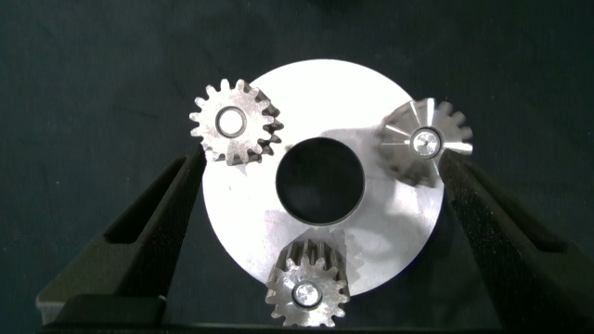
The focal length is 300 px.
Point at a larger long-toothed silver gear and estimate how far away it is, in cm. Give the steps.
Location: (308, 289)
Endpoints: (266, 283), (346, 283)
Span in the image = 346 - 266 = 80 px
Real span ≈ 4.0 cm
Depth = focal length * real span / span in the image = 300 * 4.0 / 80 = 15.0 cm
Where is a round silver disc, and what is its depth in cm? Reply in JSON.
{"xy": [332, 96], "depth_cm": 16.9}
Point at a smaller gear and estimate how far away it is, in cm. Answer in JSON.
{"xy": [423, 130], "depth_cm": 13.3}
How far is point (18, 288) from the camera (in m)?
0.197
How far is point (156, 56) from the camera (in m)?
0.181
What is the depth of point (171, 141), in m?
0.183
